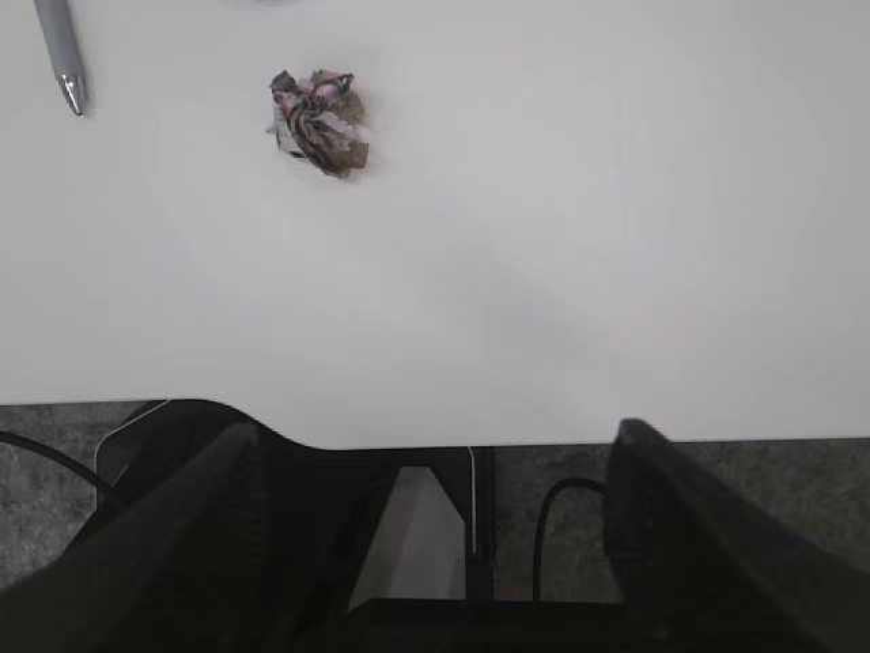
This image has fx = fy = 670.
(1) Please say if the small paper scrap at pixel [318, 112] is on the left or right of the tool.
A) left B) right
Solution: A
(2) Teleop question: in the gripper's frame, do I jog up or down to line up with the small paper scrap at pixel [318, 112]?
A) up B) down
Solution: A
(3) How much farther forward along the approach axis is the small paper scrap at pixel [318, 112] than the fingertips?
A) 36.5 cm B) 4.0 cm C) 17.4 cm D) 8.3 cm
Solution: C
